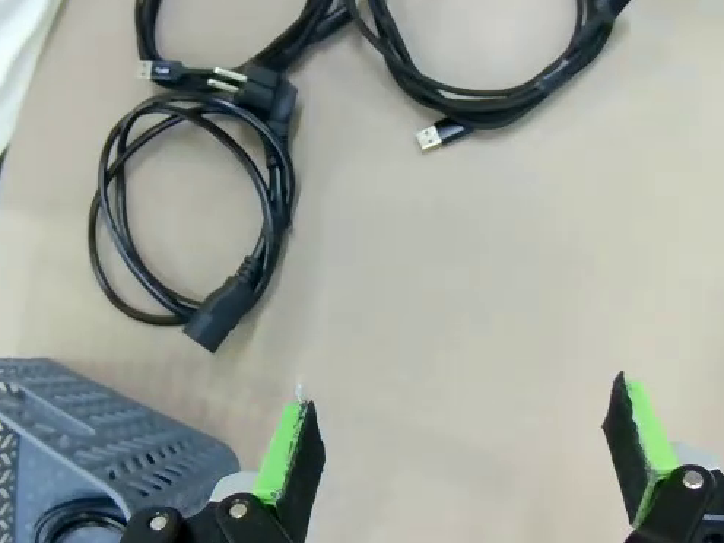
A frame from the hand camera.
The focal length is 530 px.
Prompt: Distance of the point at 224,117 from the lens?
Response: That's 13.3 in.

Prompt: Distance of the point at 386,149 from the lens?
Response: That's 12.3 in.

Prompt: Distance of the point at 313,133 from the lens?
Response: That's 12.7 in.

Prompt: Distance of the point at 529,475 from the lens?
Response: That's 11.2 in.

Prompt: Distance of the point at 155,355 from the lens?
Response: That's 13.4 in.

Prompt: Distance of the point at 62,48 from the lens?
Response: That's 15.1 in.

